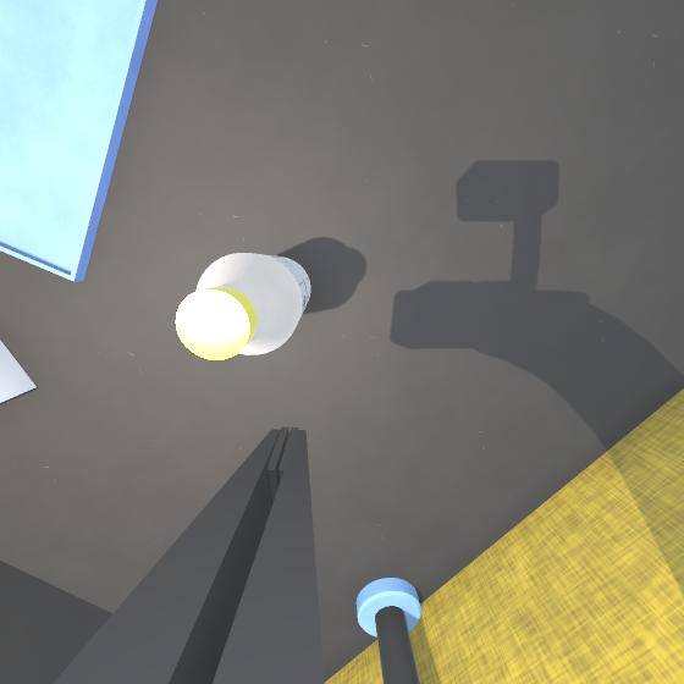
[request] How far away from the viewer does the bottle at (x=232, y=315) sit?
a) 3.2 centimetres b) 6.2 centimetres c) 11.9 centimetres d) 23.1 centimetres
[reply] c) 11.9 centimetres
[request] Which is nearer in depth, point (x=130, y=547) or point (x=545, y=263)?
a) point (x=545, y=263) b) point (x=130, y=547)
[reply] a) point (x=545, y=263)
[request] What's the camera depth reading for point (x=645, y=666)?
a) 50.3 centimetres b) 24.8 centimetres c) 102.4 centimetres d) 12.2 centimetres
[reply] b) 24.8 centimetres
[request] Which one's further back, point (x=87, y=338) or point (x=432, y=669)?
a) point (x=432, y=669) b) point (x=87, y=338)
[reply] a) point (x=432, y=669)
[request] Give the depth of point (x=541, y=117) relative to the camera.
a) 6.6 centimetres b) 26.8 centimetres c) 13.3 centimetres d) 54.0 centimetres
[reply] b) 26.8 centimetres
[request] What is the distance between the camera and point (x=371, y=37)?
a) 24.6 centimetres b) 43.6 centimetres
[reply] a) 24.6 centimetres
